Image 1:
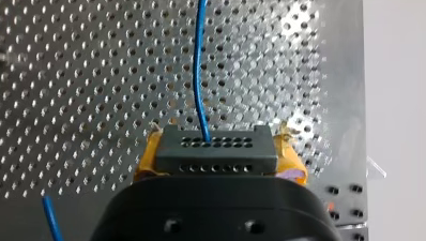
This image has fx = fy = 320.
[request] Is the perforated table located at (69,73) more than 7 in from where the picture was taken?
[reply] Yes.
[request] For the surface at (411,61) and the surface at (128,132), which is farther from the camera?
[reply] The surface at (411,61) is farther.
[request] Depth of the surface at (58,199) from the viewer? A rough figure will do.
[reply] Its depth is about 15 in.
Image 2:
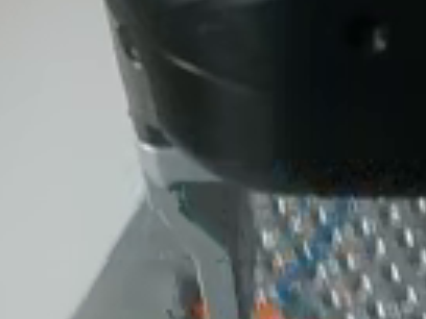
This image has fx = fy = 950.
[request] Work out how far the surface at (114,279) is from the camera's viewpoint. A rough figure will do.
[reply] Somewhere near 17 in.
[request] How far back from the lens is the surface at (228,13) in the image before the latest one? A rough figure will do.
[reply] About 15 in from the camera.
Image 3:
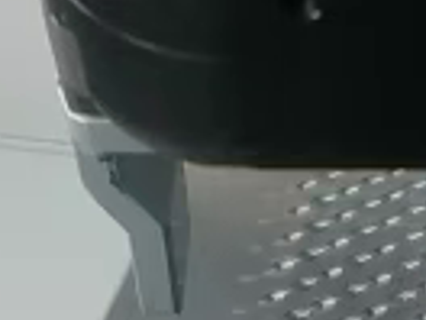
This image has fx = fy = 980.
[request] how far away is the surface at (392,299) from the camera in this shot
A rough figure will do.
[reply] 15 in or so.
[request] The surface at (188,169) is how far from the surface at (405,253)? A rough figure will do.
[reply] 4 in
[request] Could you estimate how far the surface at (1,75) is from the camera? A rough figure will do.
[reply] It's 64 in away.
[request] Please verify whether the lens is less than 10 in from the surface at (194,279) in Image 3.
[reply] No.
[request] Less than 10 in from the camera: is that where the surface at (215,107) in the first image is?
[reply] No.
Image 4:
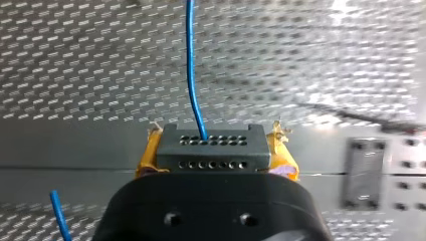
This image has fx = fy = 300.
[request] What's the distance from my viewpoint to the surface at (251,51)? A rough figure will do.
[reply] Maybe 16 in.
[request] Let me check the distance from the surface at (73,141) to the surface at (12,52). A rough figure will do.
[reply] Around 6 in.
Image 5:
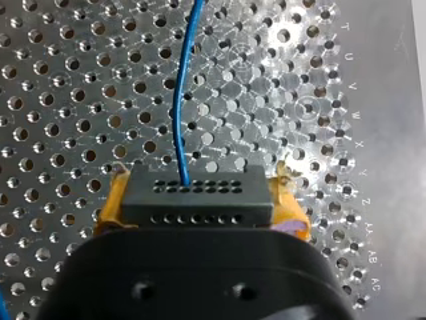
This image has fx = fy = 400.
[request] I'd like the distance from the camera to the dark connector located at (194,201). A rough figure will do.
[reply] 4 in, roughly.
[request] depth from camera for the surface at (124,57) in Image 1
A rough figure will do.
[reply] Approximately 15 in.
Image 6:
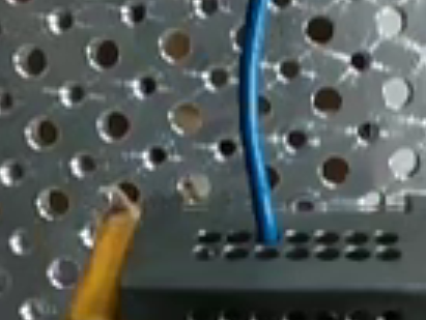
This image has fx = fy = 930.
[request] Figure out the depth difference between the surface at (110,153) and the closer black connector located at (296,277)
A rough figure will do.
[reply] The gap is 7 in.
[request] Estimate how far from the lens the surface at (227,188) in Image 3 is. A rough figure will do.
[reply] Maybe 18 in.
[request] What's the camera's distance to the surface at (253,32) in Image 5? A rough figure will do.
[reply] 11 in, roughly.
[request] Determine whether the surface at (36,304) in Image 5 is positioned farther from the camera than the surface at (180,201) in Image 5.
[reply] Yes.
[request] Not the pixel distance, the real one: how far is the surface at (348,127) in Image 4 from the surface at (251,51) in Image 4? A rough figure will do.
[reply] I'd say 7 in.
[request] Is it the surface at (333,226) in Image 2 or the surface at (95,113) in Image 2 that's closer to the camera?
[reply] Closer: the surface at (333,226) in Image 2
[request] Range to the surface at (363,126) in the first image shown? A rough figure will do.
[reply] Estimated at 16 in.
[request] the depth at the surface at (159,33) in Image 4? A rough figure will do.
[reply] I'd estimate 16 in.
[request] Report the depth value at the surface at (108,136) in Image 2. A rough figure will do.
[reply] The depth is 20 in.
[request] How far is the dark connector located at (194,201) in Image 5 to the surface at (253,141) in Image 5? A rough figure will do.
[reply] Roughly 7 in in a straight line.
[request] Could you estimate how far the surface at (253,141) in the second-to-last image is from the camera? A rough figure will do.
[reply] Somewhere near 11 in.
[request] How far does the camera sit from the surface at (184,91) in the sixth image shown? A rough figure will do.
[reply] The camera is 11 in from the surface at (184,91) in the sixth image shown.
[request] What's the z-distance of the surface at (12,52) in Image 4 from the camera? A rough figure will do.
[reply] 16 in or so.
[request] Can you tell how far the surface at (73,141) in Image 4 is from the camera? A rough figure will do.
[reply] Roughly 17 in.
